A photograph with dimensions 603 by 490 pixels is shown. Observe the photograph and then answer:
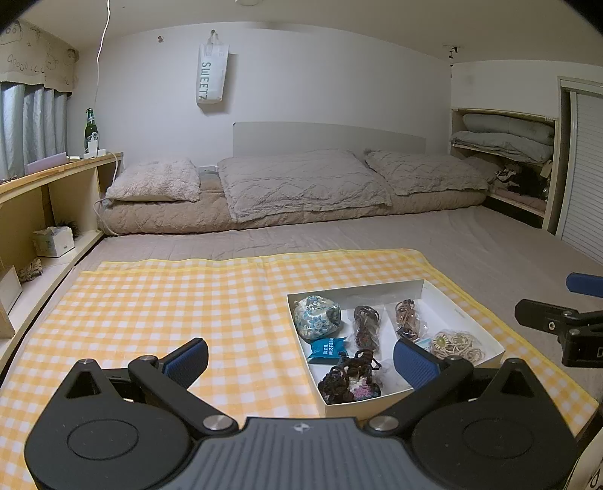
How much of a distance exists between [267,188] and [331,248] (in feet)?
1.308

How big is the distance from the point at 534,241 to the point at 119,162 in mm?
1995

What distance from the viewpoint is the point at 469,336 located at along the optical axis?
0.433m

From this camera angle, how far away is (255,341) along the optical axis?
0.487m

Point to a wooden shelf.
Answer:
[56, 177]

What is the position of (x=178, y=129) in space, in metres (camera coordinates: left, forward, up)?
(0.597, 1.130, 0.706)

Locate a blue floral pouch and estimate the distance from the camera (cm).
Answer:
(316, 317), 47.6 cm

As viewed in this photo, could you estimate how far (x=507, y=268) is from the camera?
2.449 ft

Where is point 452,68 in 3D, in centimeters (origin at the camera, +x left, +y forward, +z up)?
(-102.0, 130.7, 140.1)

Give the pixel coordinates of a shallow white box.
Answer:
(444, 311)

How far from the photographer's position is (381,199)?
118.3 centimetres

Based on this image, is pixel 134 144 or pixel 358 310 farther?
pixel 134 144

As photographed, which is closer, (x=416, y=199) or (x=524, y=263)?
(x=524, y=263)

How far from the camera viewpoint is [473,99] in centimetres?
127.0

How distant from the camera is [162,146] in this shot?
3.752 feet

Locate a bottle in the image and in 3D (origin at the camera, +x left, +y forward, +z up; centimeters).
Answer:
[90, 128], at (99.8, 90.9, 69.6)

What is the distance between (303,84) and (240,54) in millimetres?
363

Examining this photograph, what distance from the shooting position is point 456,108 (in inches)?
56.17

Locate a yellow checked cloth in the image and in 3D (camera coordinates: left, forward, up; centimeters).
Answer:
(169,301), at (29.4, 57.6, -5.8)

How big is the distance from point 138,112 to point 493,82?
1.963 m

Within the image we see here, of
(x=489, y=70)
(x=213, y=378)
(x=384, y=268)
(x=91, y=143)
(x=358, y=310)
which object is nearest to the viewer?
(x=213, y=378)

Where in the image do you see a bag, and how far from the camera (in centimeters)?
(210,72), 96.6 centimeters

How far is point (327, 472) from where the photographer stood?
0.045 meters
